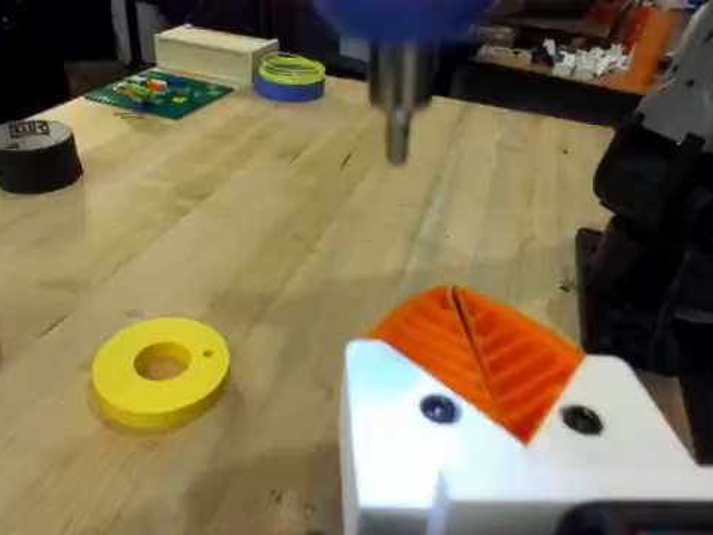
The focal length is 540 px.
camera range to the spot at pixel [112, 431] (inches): 12.8
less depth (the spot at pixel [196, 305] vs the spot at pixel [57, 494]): spot at pixel [57, 494]
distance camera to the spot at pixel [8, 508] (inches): 11.0
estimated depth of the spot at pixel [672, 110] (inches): 14.7
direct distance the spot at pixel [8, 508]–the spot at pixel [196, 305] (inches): 7.6
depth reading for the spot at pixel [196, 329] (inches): 15.2
